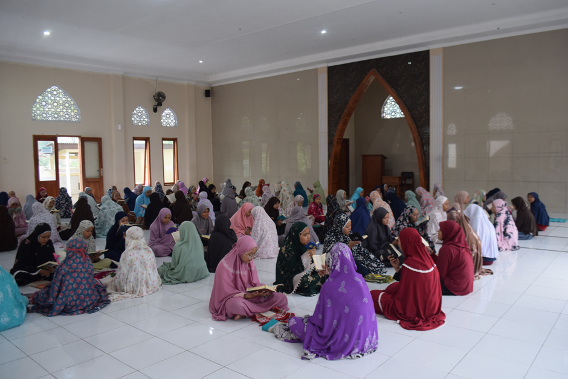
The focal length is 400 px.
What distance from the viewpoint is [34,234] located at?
435 centimetres

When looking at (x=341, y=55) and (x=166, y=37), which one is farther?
(x=341, y=55)

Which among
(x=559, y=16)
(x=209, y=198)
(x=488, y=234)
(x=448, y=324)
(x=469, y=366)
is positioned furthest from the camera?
(x=209, y=198)

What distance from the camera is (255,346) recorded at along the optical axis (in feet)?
9.42

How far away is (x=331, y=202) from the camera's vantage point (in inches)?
231

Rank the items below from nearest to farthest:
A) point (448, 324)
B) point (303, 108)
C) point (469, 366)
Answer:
1. point (469, 366)
2. point (448, 324)
3. point (303, 108)

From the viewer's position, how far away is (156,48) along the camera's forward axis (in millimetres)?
9516

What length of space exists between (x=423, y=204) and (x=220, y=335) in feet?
17.3

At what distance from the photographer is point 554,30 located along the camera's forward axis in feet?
25.1

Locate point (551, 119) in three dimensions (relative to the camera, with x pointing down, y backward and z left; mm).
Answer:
(-1360, -7785, -5235)

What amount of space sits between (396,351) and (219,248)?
102 inches

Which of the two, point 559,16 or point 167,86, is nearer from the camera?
point 559,16

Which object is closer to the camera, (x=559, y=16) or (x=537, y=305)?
(x=537, y=305)

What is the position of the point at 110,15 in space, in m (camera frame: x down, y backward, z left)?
(-3.12, -7.13, 3.11)

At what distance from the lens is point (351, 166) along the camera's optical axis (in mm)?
13430

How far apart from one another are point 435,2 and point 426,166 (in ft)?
12.2

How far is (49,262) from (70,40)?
21.3ft

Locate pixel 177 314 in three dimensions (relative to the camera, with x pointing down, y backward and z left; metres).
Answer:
(1.11, -3.54, 0.94)

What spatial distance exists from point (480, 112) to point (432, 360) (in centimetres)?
730

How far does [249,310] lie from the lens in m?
3.34

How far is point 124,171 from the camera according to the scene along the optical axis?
38.4 feet

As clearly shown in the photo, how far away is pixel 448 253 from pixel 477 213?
154 cm

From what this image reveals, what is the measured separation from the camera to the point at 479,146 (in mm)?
8617
